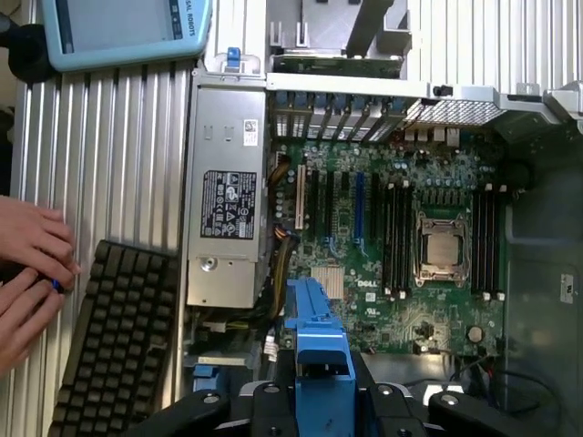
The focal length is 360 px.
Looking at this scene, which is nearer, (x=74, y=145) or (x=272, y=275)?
(x=272, y=275)

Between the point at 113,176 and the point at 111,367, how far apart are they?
0.265 meters

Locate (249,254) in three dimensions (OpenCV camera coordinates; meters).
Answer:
(-0.040, 0.030, 0.343)

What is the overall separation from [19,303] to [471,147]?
62.2cm

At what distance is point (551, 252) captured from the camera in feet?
1.365

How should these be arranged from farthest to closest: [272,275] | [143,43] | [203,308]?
[143,43]
[272,275]
[203,308]

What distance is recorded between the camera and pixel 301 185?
1.590 ft

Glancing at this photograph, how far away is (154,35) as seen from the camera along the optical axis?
1.600 feet

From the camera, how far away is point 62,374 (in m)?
0.497

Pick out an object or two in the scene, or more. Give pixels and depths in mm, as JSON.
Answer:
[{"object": "light-blue pendant", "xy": [117, 31], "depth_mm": 489}, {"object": "black keyboard", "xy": [117, 341], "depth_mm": 472}, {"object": "power-supply box", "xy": [227, 219], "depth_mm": 343}, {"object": "disk", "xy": [320, 338], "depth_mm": 115}, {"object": "motherboard", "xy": [411, 228], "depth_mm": 494}]

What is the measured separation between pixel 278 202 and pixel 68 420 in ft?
1.305

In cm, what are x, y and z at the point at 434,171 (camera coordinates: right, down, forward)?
(20.2, -7.2, 50.2)

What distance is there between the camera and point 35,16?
1.688ft

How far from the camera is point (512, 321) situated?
48.0cm

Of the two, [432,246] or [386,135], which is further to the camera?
[432,246]

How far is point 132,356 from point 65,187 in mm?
261

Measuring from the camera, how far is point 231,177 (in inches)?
13.59

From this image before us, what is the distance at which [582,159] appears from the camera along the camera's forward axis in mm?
367
